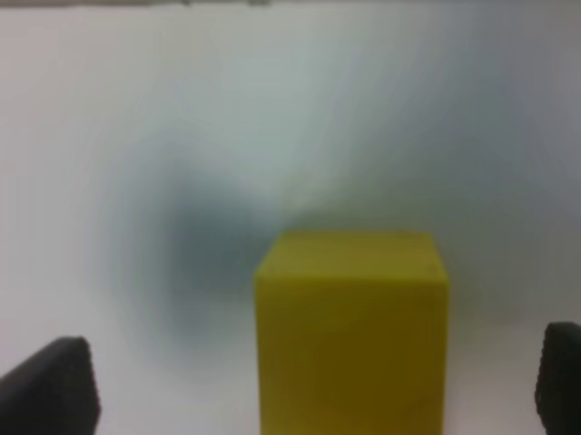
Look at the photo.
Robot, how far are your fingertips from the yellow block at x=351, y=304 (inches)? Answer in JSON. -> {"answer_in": 0.8}
